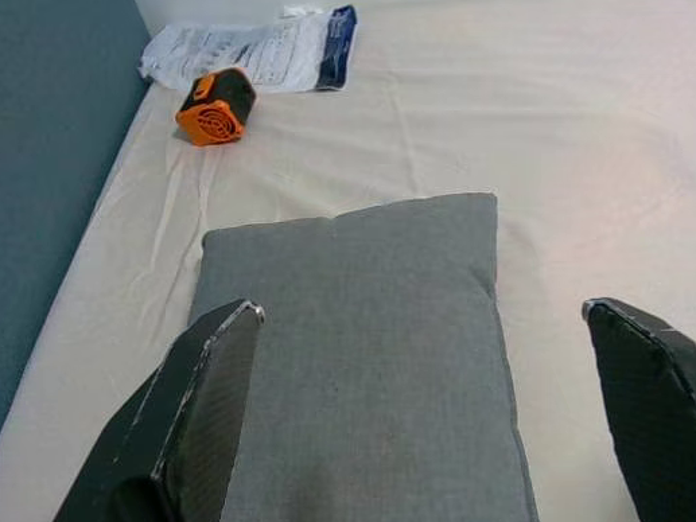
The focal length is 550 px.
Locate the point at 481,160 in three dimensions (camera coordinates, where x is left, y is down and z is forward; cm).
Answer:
(-14.8, -11.1, 59.6)

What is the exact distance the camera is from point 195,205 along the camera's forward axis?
63.9 centimetres

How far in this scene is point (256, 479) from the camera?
30.9cm

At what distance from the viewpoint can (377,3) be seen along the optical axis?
83.9cm

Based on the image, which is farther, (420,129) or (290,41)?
(290,41)

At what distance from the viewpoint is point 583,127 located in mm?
602

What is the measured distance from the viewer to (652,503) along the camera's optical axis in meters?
0.080

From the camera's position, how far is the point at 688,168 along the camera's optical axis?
536mm

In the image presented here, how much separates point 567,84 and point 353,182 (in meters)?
0.300

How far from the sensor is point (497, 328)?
1.260ft

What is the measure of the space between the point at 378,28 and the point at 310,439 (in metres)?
0.670

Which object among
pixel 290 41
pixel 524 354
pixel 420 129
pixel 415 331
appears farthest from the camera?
pixel 290 41

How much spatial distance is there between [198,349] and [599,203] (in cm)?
51.8

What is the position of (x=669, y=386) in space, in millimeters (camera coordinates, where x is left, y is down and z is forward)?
(-47, 19, 77)

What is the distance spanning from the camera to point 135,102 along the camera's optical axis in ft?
2.575

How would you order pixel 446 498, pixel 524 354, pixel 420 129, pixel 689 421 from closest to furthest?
pixel 689 421 → pixel 446 498 → pixel 524 354 → pixel 420 129

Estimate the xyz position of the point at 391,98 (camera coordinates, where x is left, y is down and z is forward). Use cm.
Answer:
(-5.6, -20.9, 70.3)

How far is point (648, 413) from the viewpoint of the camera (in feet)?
0.272

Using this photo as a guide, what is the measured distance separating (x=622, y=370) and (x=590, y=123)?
58.7cm

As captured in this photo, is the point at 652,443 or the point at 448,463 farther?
the point at 448,463

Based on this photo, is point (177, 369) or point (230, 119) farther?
point (230, 119)

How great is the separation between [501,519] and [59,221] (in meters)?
0.537

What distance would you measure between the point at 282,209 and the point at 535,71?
371 millimetres
